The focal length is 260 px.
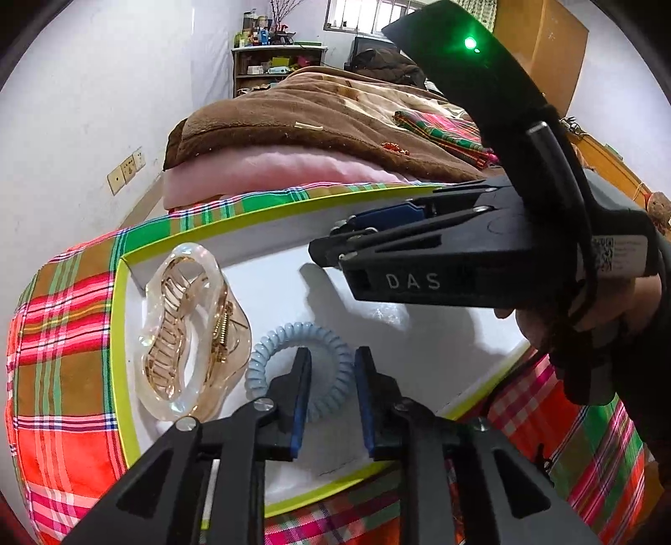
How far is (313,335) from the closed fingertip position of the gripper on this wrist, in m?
0.014

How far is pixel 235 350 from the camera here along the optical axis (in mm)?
117

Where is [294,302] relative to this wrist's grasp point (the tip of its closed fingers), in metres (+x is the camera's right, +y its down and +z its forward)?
(-0.022, -0.027, 0.023)

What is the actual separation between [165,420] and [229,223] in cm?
11.8

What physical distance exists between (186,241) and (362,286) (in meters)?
0.114

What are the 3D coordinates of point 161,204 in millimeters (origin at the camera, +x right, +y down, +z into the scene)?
(-803, -398, 977)

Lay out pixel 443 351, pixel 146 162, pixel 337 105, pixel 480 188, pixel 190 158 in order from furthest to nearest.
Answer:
pixel 146 162 → pixel 337 105 → pixel 190 158 → pixel 443 351 → pixel 480 188

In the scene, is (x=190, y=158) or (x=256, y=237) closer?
(x=256, y=237)

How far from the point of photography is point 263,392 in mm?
115

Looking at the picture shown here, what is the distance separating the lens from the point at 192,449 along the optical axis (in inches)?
2.18

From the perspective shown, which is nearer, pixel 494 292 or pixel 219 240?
pixel 494 292

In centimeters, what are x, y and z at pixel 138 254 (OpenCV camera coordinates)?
(-12.0, -2.1, 12.6)

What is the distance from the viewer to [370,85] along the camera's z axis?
0.775 m

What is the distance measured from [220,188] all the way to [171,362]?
28.8 centimetres

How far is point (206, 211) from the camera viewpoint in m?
0.194

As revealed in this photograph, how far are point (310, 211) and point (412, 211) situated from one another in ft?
0.222

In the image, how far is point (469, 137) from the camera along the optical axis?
22.82 inches

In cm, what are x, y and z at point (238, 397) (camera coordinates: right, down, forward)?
(-4.6, 5.4, 11.5)

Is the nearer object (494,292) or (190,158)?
(494,292)

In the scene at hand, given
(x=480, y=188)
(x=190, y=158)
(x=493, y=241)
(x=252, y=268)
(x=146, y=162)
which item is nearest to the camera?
(x=493, y=241)

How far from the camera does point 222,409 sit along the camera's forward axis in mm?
109

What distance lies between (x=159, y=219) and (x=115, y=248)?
4.7 cm

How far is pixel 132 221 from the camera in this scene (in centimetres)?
81.5

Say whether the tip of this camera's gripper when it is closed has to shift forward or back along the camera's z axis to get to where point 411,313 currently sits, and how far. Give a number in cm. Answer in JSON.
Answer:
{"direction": "forward", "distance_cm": 2.7}

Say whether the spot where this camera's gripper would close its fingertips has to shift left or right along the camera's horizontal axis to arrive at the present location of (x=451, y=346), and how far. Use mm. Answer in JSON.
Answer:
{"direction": "right", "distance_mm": 75}

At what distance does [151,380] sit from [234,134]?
12.70 inches

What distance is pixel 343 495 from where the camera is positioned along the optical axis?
0.091 meters
